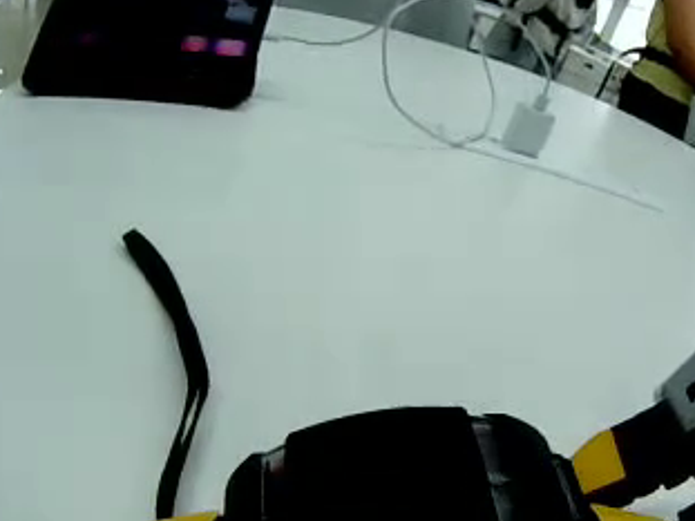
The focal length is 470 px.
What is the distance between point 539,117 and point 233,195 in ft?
1.100

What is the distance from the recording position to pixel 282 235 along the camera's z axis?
0.902ft

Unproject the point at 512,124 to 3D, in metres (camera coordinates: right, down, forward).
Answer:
(0.174, -0.151, 0.476)

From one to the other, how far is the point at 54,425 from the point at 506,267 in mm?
275

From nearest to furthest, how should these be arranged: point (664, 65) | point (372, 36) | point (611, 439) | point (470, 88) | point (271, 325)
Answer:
point (611, 439) → point (271, 325) → point (470, 88) → point (372, 36) → point (664, 65)

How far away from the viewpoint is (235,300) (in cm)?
22.7

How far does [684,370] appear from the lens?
5.11 inches

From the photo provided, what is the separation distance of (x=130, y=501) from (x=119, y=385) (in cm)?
5.2

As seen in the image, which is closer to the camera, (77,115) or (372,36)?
(77,115)

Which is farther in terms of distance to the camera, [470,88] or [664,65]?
[664,65]

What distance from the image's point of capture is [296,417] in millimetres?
182

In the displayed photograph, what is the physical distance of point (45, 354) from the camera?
175 millimetres

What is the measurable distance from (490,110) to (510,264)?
14.73 inches

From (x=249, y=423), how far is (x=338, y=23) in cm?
87.8

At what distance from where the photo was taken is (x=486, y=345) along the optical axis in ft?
0.779

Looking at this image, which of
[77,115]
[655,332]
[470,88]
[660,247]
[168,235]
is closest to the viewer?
[168,235]

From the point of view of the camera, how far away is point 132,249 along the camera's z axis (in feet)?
0.750

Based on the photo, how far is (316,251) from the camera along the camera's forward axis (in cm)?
27.1

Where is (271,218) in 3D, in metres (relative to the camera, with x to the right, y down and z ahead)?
(-0.047, -0.026, 0.286)

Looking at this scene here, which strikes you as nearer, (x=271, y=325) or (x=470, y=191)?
(x=271, y=325)

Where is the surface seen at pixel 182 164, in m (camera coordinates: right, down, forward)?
(-0.118, -0.068, 0.316)

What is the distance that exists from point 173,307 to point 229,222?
8.3cm

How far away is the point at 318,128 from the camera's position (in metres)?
0.409
